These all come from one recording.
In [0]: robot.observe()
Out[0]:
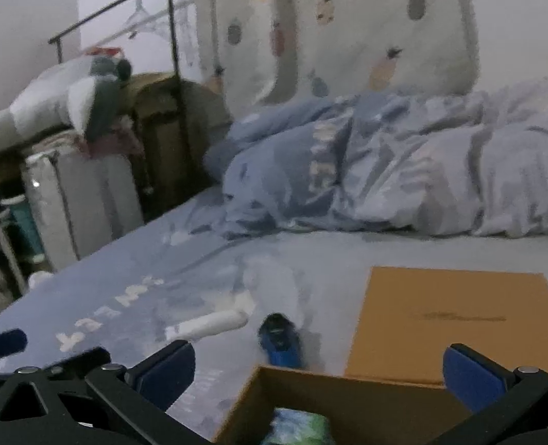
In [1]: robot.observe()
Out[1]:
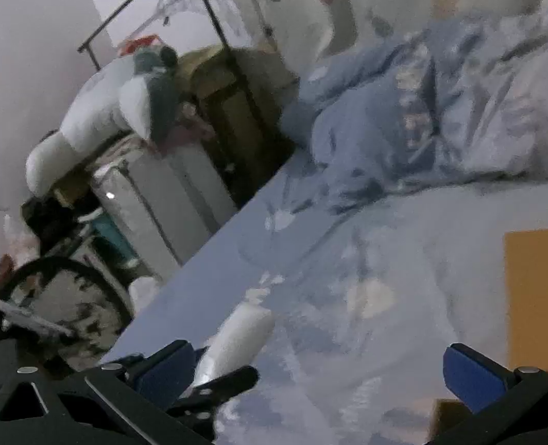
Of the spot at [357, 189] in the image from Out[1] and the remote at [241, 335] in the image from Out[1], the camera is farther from the spot at [357, 189] in the image from Out[1].
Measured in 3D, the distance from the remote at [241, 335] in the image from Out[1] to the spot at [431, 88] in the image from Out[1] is 30.6 in.
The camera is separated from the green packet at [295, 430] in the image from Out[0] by 10.5 in.
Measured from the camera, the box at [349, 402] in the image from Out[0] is 11.8 in away.
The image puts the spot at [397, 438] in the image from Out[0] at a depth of 11.9 in.
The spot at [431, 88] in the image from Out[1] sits 32.1 in from the camera.
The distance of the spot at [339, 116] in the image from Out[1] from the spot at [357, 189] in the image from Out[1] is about 8.9 in.
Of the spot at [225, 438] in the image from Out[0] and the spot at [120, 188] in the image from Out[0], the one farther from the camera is the spot at [120, 188] in the image from Out[0].
